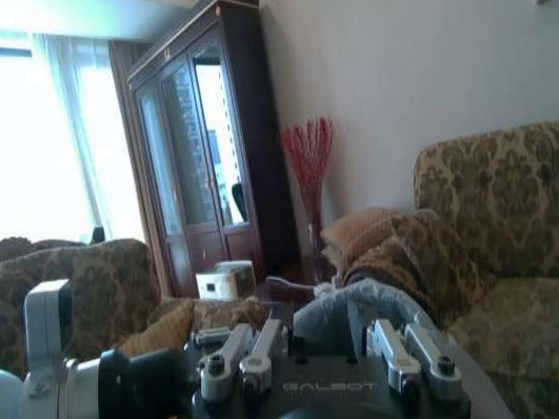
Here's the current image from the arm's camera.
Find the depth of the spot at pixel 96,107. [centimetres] 354.2
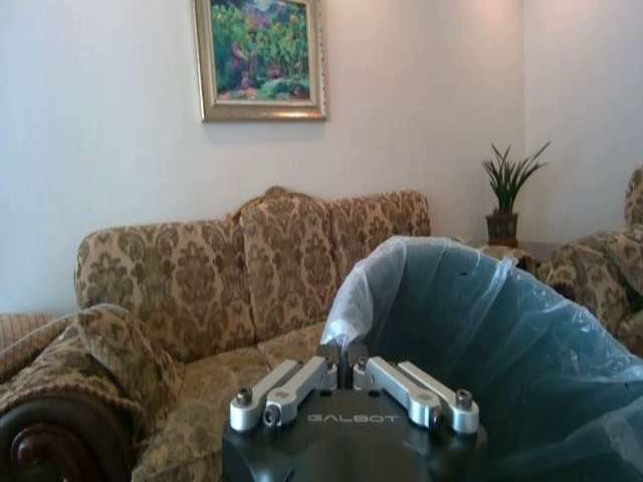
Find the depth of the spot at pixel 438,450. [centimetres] 11.4
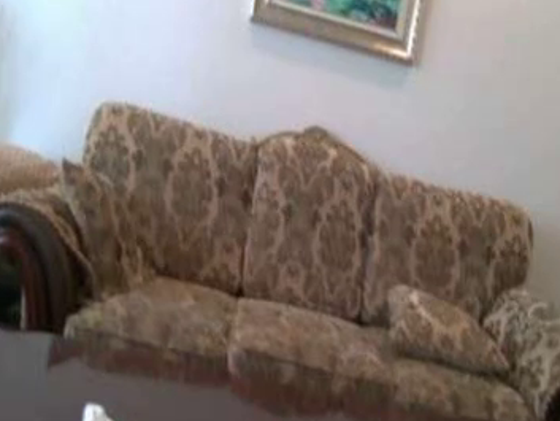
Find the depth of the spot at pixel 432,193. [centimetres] 237.9
